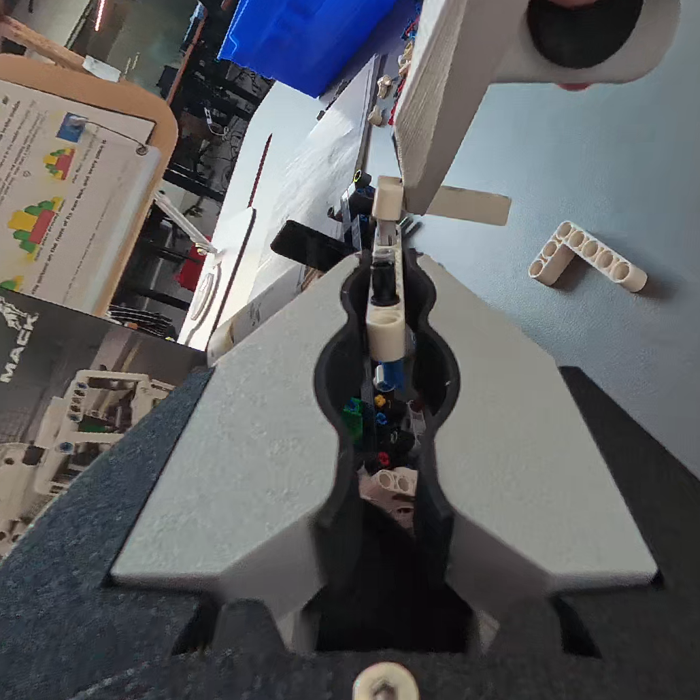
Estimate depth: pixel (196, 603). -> 65 millimetres
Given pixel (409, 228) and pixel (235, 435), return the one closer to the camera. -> Pixel (235, 435)
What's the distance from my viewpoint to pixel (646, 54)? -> 120 millimetres
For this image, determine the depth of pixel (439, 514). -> 72 millimetres
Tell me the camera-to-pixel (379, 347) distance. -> 108 millimetres
